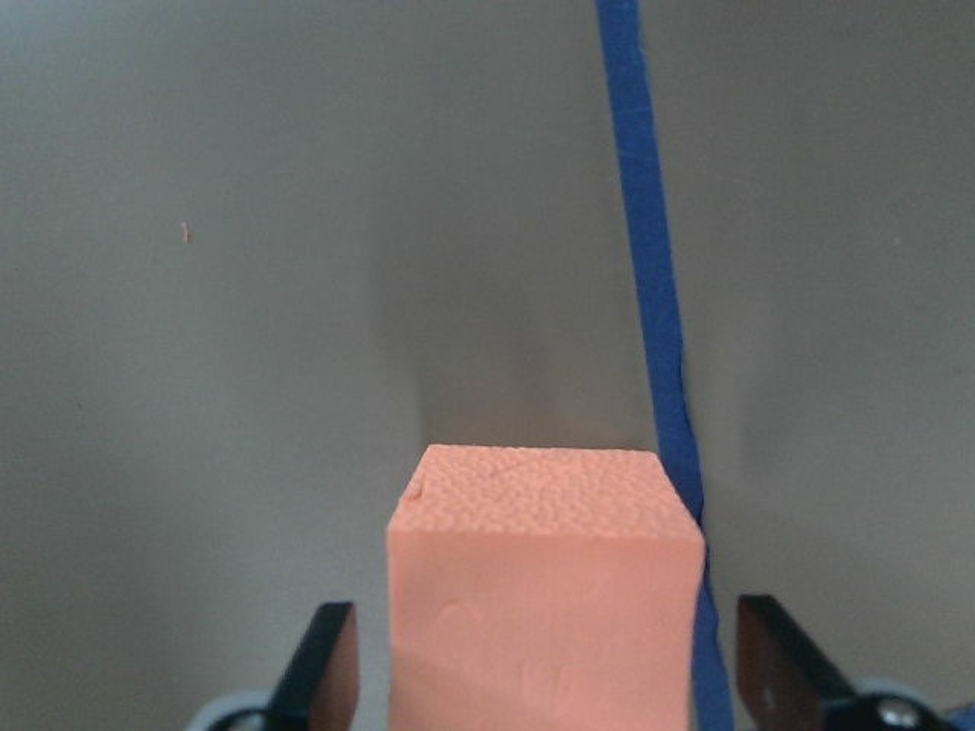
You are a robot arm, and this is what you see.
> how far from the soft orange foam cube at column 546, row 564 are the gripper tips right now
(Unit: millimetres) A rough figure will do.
41 mm.
